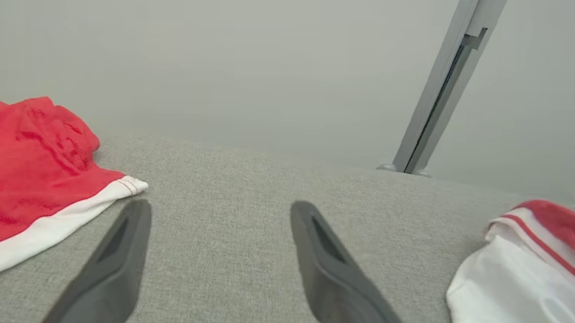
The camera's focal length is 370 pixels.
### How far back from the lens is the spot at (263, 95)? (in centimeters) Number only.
69.4

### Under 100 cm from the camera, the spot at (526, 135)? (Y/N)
Y

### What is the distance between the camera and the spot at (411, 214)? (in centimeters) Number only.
34.4

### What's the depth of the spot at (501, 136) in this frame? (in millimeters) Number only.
744

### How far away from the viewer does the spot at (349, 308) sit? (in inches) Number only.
2.8

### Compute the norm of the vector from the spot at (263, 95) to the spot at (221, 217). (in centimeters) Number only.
44.5

